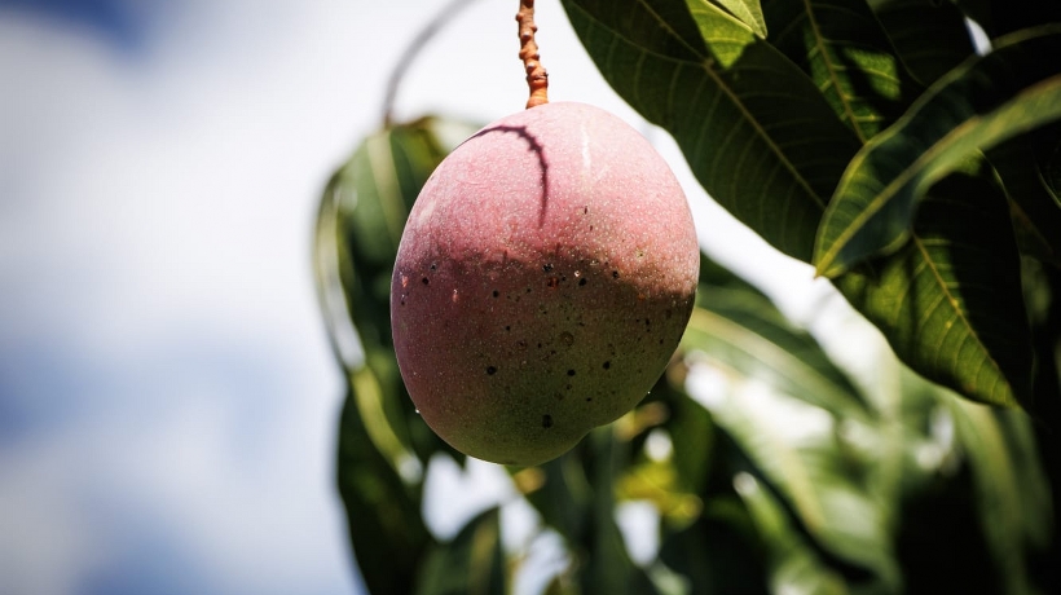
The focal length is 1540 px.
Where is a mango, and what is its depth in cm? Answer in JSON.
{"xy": [541, 283], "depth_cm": 43.2}
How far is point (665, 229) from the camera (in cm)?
45.5
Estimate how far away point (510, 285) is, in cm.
43.3
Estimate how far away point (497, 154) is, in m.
0.462
